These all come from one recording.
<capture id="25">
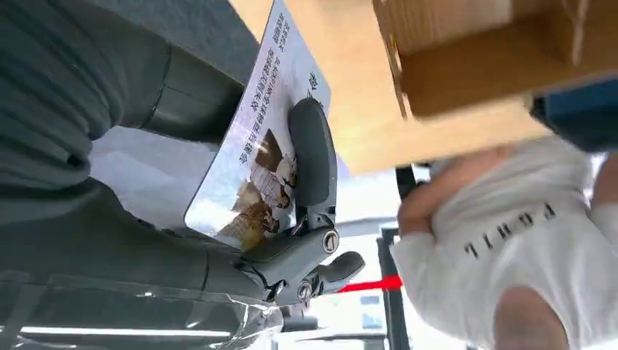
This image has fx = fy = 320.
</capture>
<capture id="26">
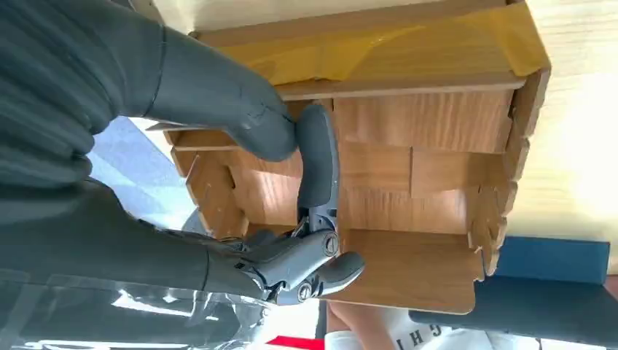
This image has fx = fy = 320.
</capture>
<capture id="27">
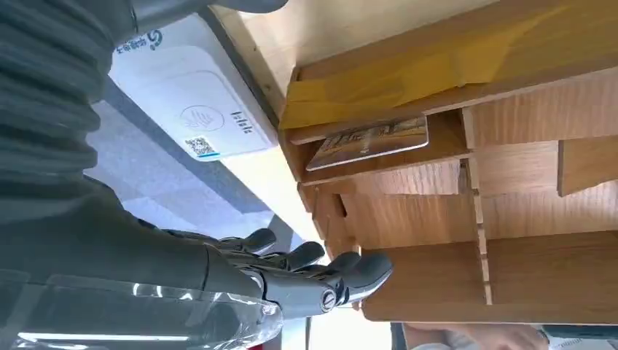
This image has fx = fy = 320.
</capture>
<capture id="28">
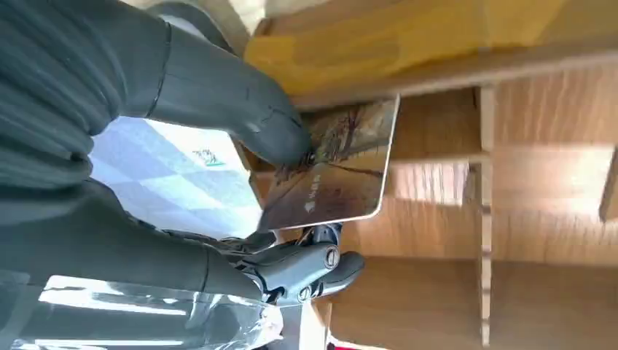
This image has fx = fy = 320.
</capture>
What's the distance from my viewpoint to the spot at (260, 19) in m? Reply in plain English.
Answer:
Close to 0.171 m.
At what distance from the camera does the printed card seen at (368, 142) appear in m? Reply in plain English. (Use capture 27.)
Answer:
That's 0.146 m.
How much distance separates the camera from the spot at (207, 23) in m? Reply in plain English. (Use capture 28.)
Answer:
0.164 m from the camera.
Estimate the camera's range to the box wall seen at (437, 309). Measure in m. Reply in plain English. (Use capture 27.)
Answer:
I'd estimate 0.232 m.
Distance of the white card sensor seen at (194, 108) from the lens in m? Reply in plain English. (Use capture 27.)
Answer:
0.223 m.
